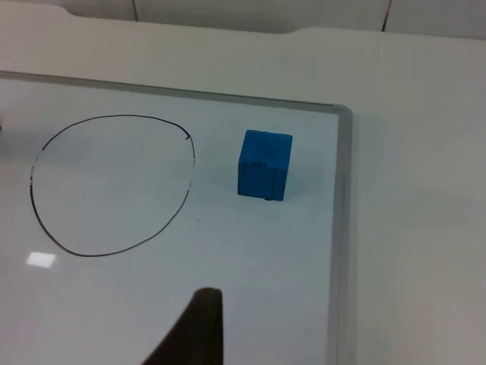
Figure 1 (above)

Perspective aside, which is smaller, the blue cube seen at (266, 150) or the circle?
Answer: The blue cube.
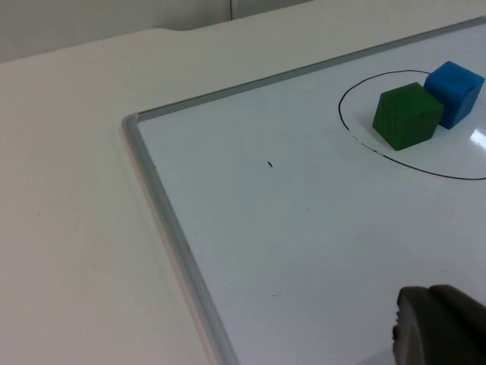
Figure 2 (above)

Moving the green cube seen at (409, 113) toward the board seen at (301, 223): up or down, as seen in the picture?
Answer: Down.
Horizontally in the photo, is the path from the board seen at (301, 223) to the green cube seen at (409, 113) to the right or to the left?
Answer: Right.
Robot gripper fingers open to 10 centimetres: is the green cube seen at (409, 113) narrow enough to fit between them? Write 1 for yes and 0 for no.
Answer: 1
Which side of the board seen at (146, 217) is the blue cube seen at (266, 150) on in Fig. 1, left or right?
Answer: Right.
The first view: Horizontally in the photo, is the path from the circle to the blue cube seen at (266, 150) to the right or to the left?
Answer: Right.
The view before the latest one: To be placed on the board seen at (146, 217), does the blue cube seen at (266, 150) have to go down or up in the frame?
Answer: Down.
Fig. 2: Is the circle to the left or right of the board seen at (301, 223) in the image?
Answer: Right.
